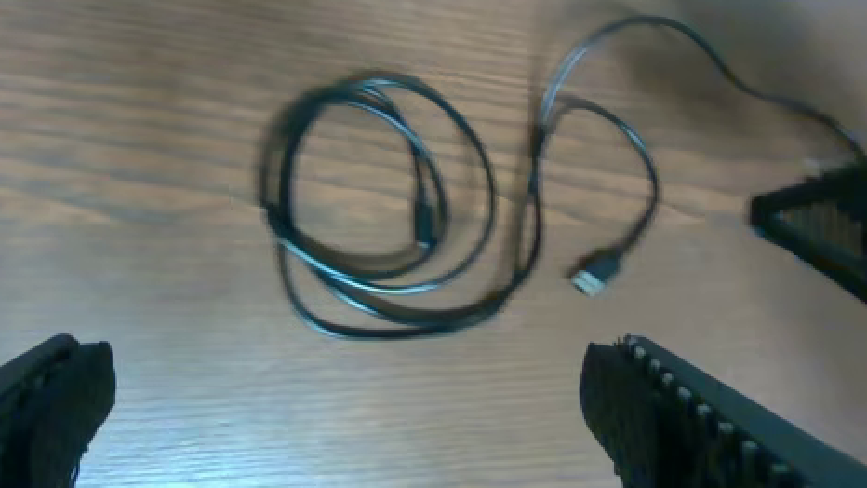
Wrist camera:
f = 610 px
<question>How close are the fingertips to the small plug at (598,269), distance-wise (cm)?</question>
<answer>30.6 cm</answer>
